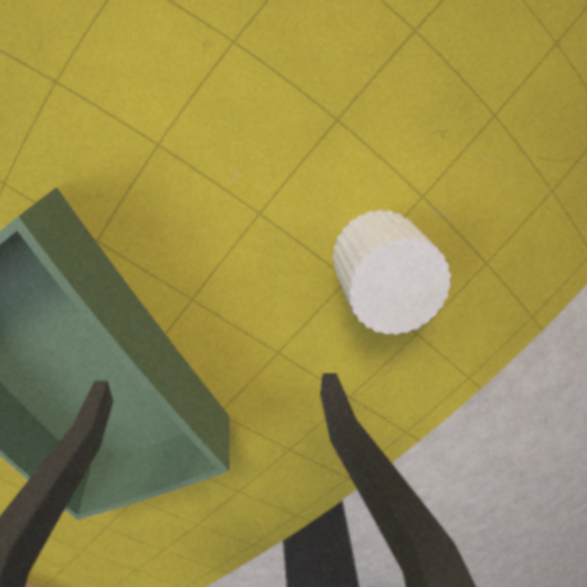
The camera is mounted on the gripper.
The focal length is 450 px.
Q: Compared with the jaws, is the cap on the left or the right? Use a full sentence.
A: The side of the gripper that the cap is on is the right.
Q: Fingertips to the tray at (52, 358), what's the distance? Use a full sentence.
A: The tray is located 4.1 in from the end effector's fingertips.
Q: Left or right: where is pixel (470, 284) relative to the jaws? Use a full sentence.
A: Aligning the TCP with pixel (470, 284) requires a shift to the right.
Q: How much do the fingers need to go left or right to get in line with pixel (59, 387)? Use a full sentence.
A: Relative to the jaws, the side-to-side position of pixel (59, 387) is 3.2 in to the left.
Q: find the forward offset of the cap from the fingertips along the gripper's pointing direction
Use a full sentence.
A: Counting only the direction the gripper points, the cap is ahead of the jaw tips by 1.2 in.
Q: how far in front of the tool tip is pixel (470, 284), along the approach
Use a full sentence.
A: Along the gripper's pointing direction, pixel (470, 284) lies ahead of the fingertips by 2.4 in.
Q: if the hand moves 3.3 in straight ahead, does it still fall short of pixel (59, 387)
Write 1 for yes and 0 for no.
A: 0
